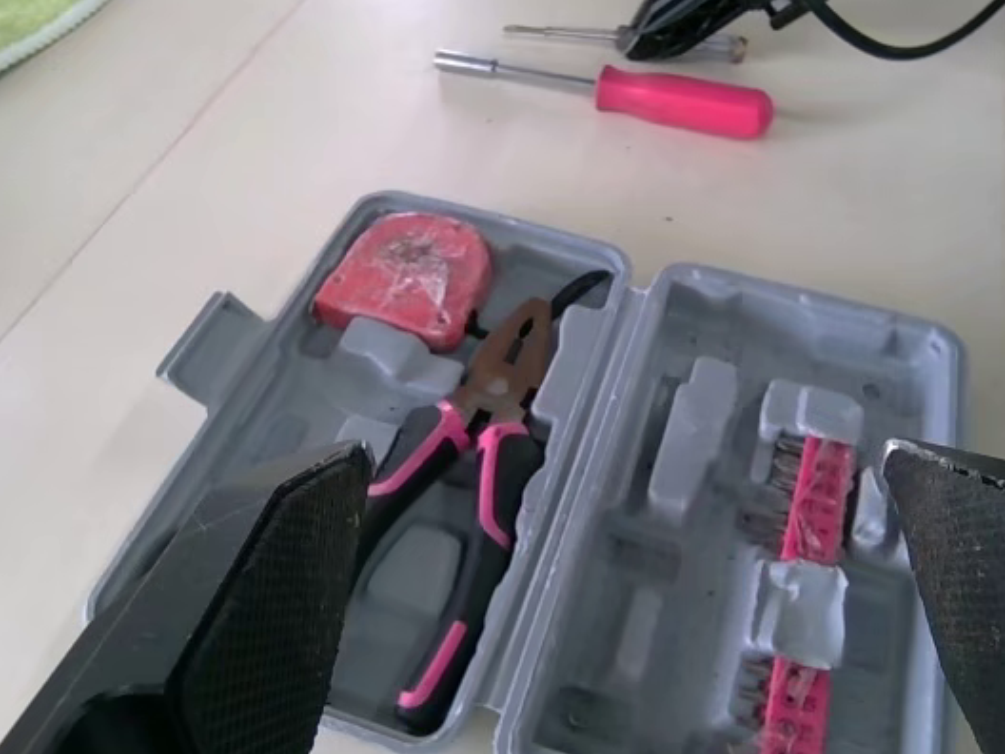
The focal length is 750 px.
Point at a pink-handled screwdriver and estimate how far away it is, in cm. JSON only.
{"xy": [709, 107], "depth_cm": 36.5}
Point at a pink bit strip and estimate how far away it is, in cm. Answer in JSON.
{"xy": [798, 694], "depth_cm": 21.1}
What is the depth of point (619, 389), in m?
0.262
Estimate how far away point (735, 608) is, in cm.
23.6
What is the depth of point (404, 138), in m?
0.374
